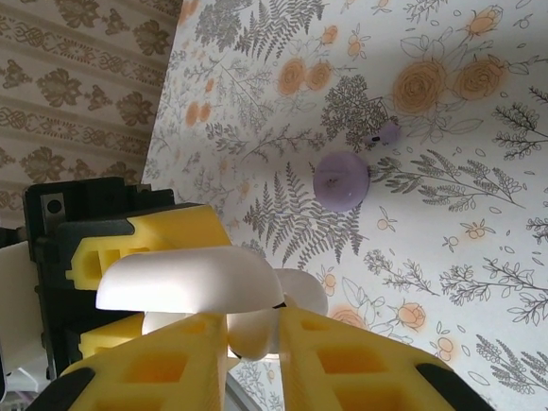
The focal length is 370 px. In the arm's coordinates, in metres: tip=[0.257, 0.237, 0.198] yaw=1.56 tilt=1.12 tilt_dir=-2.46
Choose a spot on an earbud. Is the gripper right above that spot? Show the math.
Earbud: at (249, 332)
Going straight down, the gripper lands at: (253, 324)
Offset right in the image ≈ 0.000 m
Offset up in the image ≈ -0.002 m
Image right, in the arm's axes = (cos(yaw), sin(yaw)) = (cos(1.56), sin(1.56)) = (0.011, 1.000)
Image up, in the arm's axes = (-sin(yaw), cos(yaw)) = (-1.000, 0.011)
Move = offset right × image right + offset up × image up = 0.000 × (0.011, 1.000) + (-0.002) × (-1.000, 0.011) = (0.002, 0.000) m
Goal = tip + move = (0.257, 0.237) + (0.002, 0.000) = (0.259, 0.237) m
Length of the move = √(0.002² + 0.000²) = 0.002 m
Lined up (within 0.02 m)? 0.002 < 0.02, so yes
